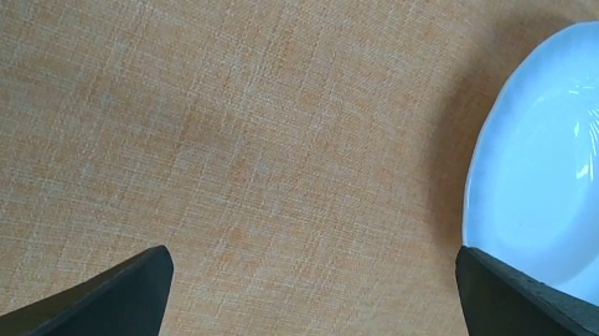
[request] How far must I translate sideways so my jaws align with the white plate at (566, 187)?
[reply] Right by 16.6 centimeters
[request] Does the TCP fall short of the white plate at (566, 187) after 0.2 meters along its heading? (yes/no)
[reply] No
